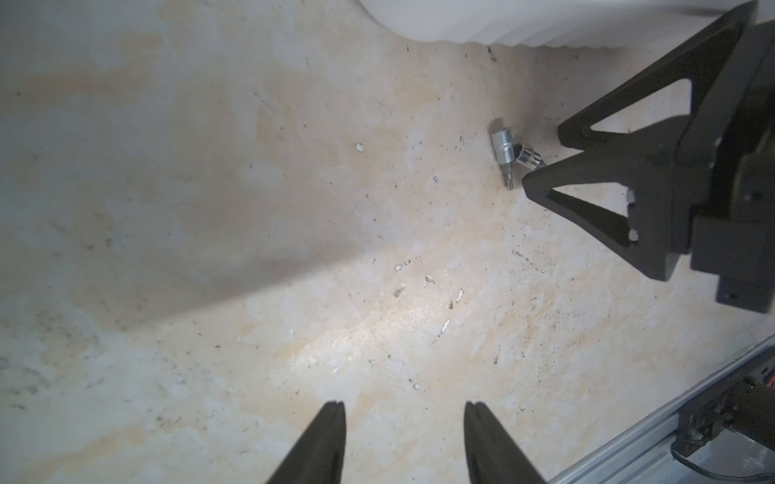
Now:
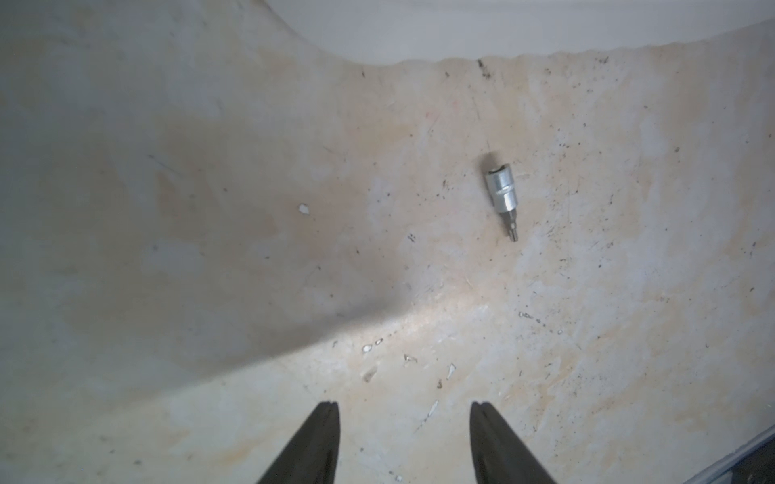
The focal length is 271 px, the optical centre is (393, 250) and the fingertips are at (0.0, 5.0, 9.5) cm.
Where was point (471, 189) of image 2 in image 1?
[480, 145]
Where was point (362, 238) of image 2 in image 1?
[400, 176]
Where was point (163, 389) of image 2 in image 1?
[245, 285]
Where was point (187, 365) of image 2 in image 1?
[264, 266]
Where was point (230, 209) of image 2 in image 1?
[307, 141]
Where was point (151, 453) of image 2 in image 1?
[229, 339]
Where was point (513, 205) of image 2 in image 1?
[510, 159]
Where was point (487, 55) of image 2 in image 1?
[494, 43]
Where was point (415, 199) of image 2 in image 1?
[439, 149]
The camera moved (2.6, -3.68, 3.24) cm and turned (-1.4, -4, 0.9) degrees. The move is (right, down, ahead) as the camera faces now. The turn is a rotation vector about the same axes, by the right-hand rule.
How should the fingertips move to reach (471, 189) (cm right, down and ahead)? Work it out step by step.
Match in image 1: (480, 145)
Lens distortion: small, but non-square pixels can throw off triangulation
Depth by eye ≈ 12.0 cm
Right of the camera ≈ 3.5 cm
Down from the camera ≈ -2.5 cm
From the fingertips = (right, down, depth) - fingertips = (3.5, -2.5, 12.0) - (0.0, 5.0, 9.5) = (3.5, -7.5, 2.5) cm
Would the fingertips close on that exact spot? no
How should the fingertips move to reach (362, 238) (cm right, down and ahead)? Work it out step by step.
Match in image 1: (400, 176)
Lens distortion: small
With the camera's turn undone = (400, 176) rotated by (1.4, 4, -0.9) degrees = (418, 168)
Disparity in y = 168 - 238 = -70 px
Pixels from centre = 168 - 250 = -82 px
Depth = (focal length · move down - pixels from centre · move ahead) / disparity = (271 · (-3.68) - (-82) · 3.24) / (-70) = (-997.28 - (-265.68)) / (-70) = -731.6 / (-70) = 10.5 cm
Right of the camera = (x - centre x) · depth / focal length = (362 - 393) · 10.5 / 271 = -1.2 cm
Down from the camera = (y - centre y) · depth / focal length = (238 - 250) · 10.5 / 271 = -0.5 cm
From the fingertips = (right, down, depth) - fingertips = (-1.2, -0.5, 10.5) - (0.0, 5.0, 9.5) = (-1.2, -5.5, 1.0) cm
Would the fingertips close on that exact spot? no
